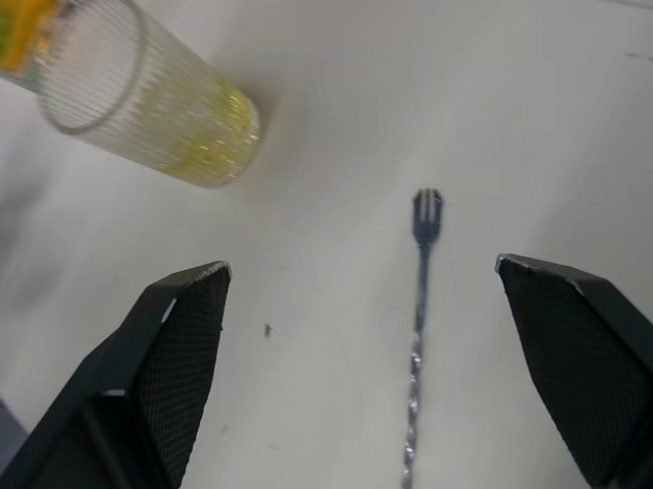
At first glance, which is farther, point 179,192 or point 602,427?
point 179,192

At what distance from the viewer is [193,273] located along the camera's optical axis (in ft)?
0.288

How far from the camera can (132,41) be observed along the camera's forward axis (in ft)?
0.604

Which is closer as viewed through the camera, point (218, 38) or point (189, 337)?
point (189, 337)

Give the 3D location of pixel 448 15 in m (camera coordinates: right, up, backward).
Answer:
(0.067, 0.120, -0.213)

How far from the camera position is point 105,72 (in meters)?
0.201

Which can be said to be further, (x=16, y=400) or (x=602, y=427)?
(x=16, y=400)

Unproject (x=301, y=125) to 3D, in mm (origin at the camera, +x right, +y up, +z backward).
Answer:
(-13, 67, -237)

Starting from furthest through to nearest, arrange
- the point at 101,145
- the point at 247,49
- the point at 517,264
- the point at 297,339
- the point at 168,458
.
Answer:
the point at 247,49 > the point at 297,339 > the point at 101,145 > the point at 517,264 > the point at 168,458

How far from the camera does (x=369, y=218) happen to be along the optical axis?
0.695 ft

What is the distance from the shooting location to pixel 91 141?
175 millimetres

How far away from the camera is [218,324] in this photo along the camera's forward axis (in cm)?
9.6

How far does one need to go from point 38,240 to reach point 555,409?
13.55 inches

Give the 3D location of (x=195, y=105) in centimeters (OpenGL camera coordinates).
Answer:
(-6.5, 6.8, -20.4)

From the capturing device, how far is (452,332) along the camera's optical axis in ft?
0.619

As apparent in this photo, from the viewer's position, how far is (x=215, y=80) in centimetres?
21.9

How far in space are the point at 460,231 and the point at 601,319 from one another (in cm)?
13.0

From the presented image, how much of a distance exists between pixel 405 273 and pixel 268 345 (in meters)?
0.085

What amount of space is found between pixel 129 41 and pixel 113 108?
0.043 meters

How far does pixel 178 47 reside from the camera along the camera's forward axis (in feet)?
0.637

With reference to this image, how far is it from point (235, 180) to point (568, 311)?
0.206 meters

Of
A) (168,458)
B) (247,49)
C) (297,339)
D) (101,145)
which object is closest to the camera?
(168,458)

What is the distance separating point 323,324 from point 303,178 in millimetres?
83
